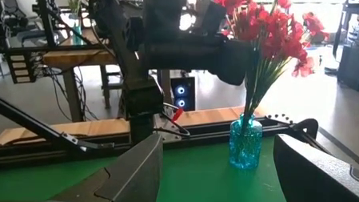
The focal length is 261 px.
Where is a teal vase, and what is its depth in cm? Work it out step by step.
Location: (245, 142)
Endpoints: (228, 140), (260, 143)
Apparent size = √((260 - 228)² + (143 - 140)²) = 32 px
True size ≈ 6.2 cm
Distance = focal length × true size / apparent size = 261 × 6.2 / 32 = 50.6 cm
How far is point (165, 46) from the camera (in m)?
0.394
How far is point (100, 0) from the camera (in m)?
0.553
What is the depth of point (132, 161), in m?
0.078
